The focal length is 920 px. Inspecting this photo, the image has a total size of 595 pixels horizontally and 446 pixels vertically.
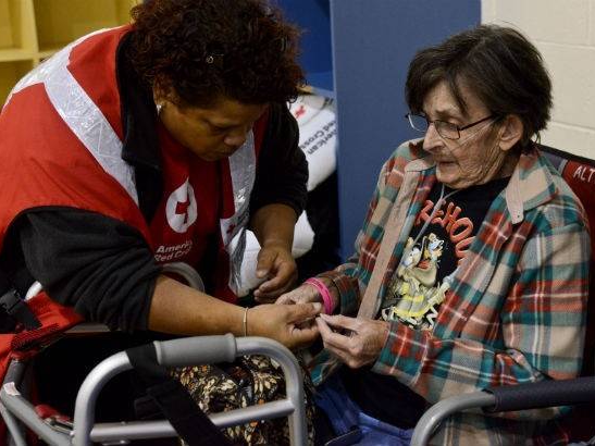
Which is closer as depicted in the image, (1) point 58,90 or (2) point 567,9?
(1) point 58,90

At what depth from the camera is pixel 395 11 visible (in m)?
2.77

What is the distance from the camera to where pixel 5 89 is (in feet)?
12.7

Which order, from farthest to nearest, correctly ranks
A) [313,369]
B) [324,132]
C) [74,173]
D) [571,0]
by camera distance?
1. [324,132]
2. [571,0]
3. [313,369]
4. [74,173]

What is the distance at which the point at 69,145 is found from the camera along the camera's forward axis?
1.47m

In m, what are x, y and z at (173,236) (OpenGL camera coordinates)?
(-0.22, -0.02, -1.64)

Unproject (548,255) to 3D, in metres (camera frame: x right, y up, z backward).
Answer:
(0.41, -0.05, -1.49)

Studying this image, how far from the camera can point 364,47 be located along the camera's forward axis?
2.86 metres

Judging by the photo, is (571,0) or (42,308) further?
(571,0)

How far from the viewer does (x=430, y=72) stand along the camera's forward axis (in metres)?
1.63

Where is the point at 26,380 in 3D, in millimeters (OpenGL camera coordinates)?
(-461, -268, -1564)

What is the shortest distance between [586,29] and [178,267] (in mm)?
1177

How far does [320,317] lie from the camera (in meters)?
1.59

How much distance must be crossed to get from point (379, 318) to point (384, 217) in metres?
0.21

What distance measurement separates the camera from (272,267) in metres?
1.84

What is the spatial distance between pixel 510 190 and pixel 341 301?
424 millimetres

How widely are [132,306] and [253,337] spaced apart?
219mm

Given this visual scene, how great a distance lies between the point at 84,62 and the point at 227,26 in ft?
0.90

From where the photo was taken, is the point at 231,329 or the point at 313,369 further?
the point at 313,369

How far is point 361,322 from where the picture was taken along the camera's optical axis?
1.54m

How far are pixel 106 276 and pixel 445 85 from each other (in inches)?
26.5

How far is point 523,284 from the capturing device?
151 cm

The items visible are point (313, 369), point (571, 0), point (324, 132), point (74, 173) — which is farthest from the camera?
point (324, 132)
